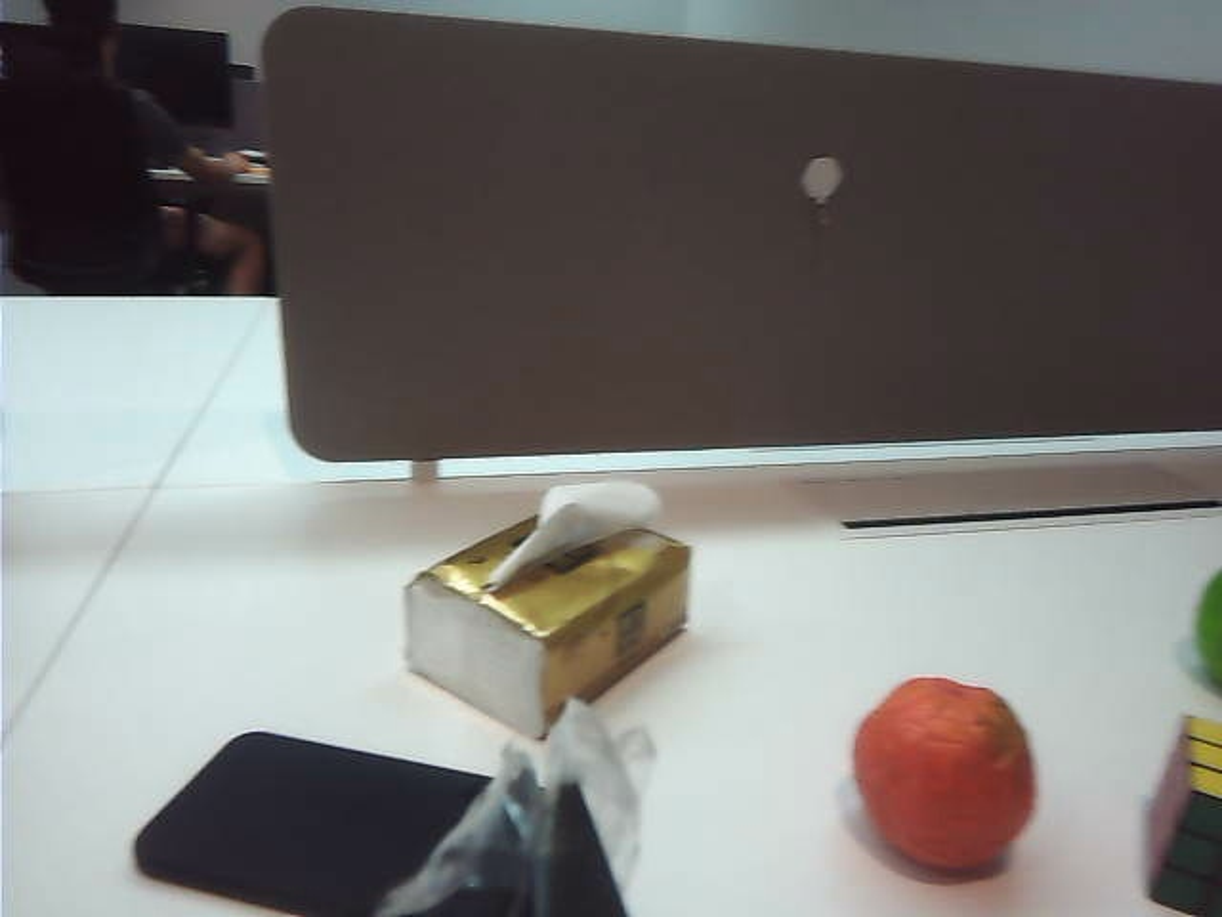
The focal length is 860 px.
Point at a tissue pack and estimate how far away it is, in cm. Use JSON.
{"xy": [548, 619], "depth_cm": 42.3}
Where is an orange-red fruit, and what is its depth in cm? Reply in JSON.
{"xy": [946, 774], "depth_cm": 34.2}
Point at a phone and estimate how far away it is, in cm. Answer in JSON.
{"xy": [308, 828], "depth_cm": 35.9}
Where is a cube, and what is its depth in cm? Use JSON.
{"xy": [1194, 812], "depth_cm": 34.0}
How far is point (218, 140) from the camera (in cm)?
368.2
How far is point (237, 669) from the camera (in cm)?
47.0
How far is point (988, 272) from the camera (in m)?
0.763
